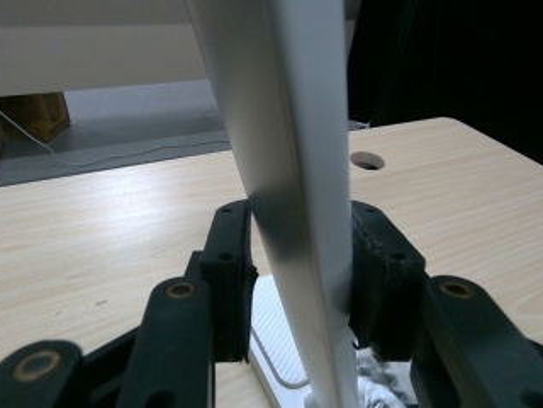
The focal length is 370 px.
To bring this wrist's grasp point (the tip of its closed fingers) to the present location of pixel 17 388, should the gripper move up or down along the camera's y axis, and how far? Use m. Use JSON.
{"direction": "down", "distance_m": 0.017}

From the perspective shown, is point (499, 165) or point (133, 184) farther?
point (499, 165)

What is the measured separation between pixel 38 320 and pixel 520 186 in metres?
0.58

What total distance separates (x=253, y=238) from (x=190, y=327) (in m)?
0.32

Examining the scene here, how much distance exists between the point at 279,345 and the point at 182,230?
6.74 inches

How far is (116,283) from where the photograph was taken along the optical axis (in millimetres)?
321

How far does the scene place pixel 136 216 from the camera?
39.2 centimetres

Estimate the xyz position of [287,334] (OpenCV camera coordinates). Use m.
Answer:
(0.012, 0.096, 0.271)

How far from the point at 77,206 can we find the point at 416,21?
1375 millimetres

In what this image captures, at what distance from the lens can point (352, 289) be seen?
0.09m

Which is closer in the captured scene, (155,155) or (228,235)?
(228,235)

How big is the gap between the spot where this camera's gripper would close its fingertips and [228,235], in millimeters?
34

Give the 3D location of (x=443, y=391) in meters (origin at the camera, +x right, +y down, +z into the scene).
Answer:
(0.032, 0.034, 0.067)

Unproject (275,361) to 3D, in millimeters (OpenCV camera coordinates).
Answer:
(3, 108, 253)

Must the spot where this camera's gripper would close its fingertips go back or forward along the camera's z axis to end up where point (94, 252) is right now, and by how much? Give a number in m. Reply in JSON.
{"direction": "forward", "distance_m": 0.233}

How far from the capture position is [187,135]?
1.92 m

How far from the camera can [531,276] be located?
369 mm

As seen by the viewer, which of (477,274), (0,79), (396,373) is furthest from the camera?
(0,79)

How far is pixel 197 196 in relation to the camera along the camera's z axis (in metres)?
0.43

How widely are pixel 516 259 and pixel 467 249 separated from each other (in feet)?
0.16

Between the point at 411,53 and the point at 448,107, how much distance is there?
0.26m

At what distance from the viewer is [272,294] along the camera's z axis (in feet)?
0.98

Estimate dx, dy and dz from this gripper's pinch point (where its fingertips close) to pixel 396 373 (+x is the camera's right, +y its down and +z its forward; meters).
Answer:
(0.076, 0.107, 0.135)

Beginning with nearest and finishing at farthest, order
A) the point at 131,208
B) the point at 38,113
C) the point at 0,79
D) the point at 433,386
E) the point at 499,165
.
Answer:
the point at 433,386 → the point at 131,208 → the point at 499,165 → the point at 0,79 → the point at 38,113

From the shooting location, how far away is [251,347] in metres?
0.26

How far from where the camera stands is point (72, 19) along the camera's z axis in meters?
1.29
